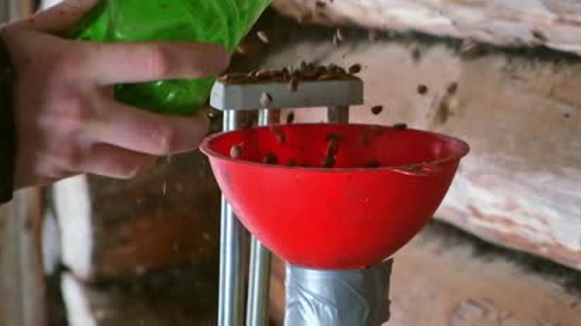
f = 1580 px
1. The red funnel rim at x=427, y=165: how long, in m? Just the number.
0.168
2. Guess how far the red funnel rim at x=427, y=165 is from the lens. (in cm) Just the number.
94.1
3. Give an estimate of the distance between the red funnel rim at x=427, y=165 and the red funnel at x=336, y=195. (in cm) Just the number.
5.7
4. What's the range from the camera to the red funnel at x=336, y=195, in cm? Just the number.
93.3
